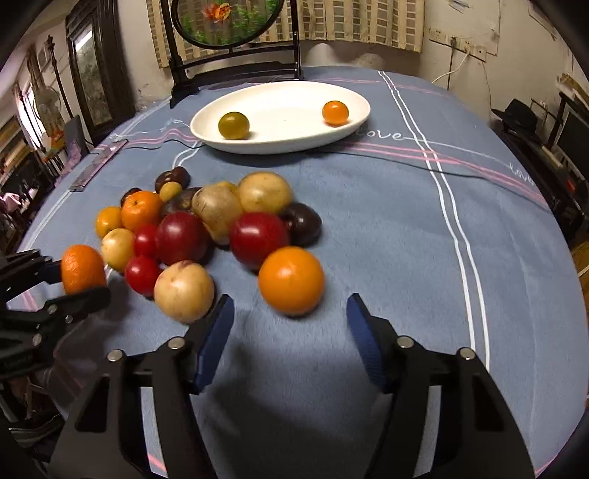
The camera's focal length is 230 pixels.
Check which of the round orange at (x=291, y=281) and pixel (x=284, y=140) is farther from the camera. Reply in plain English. The farther one is pixel (x=284, y=140).
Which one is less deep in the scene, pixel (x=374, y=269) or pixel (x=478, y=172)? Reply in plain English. Pixel (x=374, y=269) is closest.
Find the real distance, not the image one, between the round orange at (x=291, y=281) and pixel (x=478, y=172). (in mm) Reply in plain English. Best guess: 260 mm.
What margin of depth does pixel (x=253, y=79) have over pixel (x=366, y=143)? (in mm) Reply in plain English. 267 mm farther.
